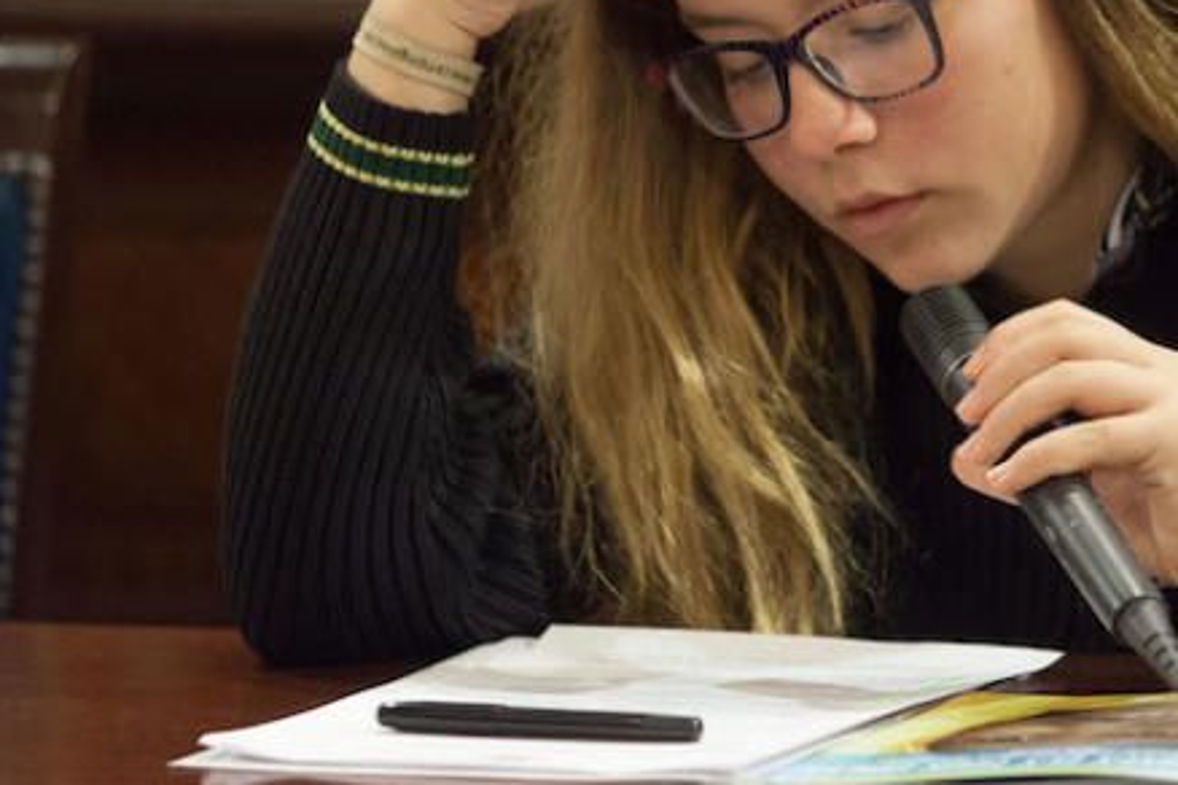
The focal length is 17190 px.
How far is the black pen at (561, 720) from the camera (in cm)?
799.4
